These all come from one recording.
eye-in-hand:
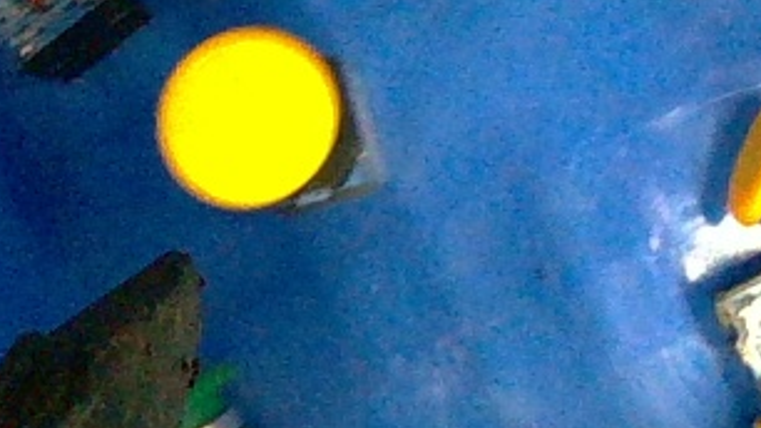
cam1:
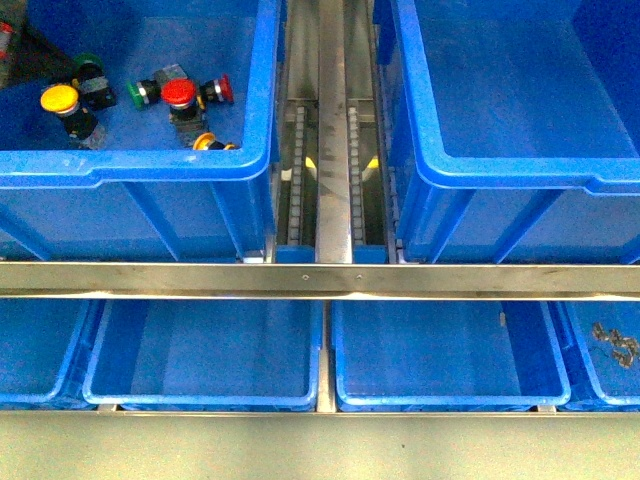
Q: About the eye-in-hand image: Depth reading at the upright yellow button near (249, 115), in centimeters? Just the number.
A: 20
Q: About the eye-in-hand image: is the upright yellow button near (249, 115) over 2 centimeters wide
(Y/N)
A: Y
